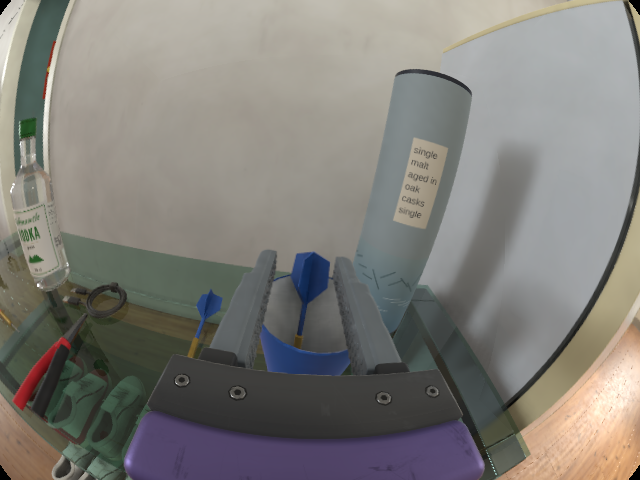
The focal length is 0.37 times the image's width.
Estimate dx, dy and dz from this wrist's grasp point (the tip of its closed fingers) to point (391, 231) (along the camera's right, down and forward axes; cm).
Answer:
(8.7, -2.6, 7.8)

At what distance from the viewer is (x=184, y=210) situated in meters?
0.83

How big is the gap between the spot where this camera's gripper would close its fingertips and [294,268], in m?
0.03

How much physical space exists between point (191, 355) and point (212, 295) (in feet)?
0.32

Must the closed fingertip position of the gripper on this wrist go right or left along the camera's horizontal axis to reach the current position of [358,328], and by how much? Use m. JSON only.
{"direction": "right", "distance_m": 0.027}

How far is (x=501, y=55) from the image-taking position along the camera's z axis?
0.26 metres

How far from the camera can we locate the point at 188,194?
0.81 meters

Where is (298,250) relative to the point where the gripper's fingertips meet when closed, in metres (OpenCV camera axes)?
(-0.076, 0.025, 0.772)

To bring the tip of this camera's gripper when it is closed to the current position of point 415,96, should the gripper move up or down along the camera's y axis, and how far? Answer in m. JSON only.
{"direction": "up", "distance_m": 0.160}

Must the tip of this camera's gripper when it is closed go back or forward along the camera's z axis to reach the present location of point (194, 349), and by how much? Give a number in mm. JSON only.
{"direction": "forward", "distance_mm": 49}

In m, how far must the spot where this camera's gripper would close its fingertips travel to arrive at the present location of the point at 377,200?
0.13

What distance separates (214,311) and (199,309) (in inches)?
0.81

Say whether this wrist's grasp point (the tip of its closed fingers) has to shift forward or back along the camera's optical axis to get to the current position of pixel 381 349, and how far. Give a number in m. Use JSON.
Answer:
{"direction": "back", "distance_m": 0.086}

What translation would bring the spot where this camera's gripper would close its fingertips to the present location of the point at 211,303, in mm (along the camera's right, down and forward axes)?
(-132, 66, 112)

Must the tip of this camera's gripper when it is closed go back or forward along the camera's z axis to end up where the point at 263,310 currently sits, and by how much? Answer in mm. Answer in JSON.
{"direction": "back", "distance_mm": 58}

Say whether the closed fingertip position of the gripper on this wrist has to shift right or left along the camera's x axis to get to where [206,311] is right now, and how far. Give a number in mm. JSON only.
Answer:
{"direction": "left", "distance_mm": 133}

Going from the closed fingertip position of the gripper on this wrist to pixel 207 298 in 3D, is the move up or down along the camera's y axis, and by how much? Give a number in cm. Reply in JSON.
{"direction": "down", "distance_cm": 5.7}

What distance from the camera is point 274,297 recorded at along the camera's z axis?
0.19 metres

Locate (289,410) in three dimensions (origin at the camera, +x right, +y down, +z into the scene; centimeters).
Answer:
(-0.7, 4.0, 4.5)
